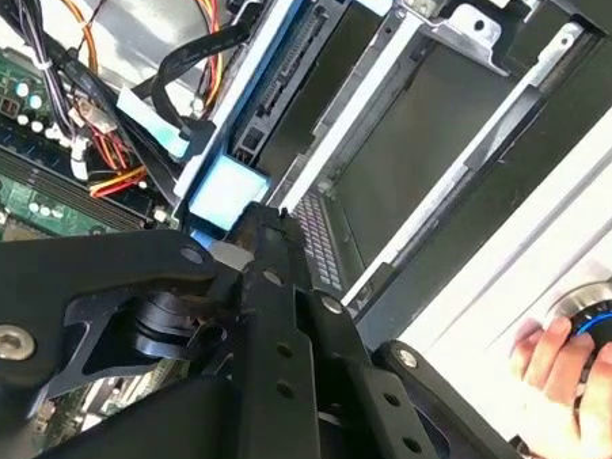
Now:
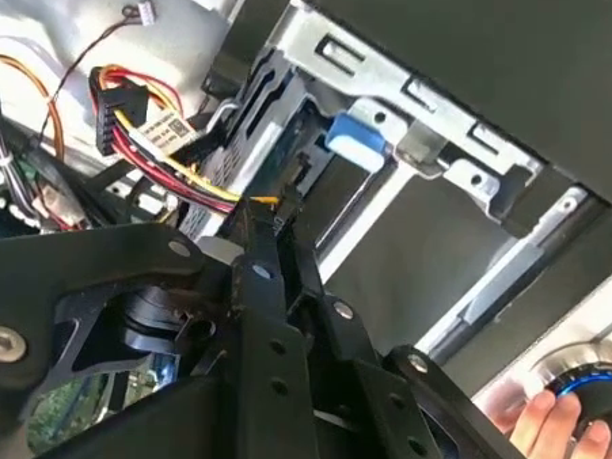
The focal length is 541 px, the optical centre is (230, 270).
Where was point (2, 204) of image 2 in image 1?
[38, 128]
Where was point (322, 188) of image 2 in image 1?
[335, 43]
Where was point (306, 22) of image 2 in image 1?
out of view
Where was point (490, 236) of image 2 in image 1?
[496, 100]
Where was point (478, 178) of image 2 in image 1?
[480, 23]
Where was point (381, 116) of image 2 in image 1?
out of view
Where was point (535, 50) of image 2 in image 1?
out of view
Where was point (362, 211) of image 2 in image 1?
[374, 64]
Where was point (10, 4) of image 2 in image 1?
out of view
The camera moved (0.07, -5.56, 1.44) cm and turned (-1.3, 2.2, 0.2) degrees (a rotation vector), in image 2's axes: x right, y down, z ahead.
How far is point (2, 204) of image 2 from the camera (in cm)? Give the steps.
Match in image 1: (38, 128)
Lens distortion: small
With the camera's turn undone = (38, 128) rotated by (1.3, -2.2, -0.2) degrees = (12, 113)
Parallax in y = 113 - 204 = -91 px
Pixels from centre = 113 - 270 = -157 px
Depth = (focal length * move down - pixels from centre * move ahead) / parallax = (541 * (-5.56) - (-157) * 1.44) / (-91) = (-3007.96 - (-226.08)) / (-91) = -2781.88 / (-91) = 30.6 cm
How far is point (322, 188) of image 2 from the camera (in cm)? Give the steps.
Match in image 1: (335, 43)
Lens distortion: small
With the camera's turn undone = (335, 43) rotated by (1.3, -2.2, -0.2) degrees = (314, 30)
Parallax in y = 30 - 188 = -158 px
Pixels from centre = 30 - 270 = -240 px
Depth = (focal length * move down - pixels from centre * move ahead) / parallax = (541 * (-5.56) - (-240) * 1.44) / (-158) = (-3007.96 - (-345.6)) / (-158) = -2662.36 / (-158) = 16.9 cm
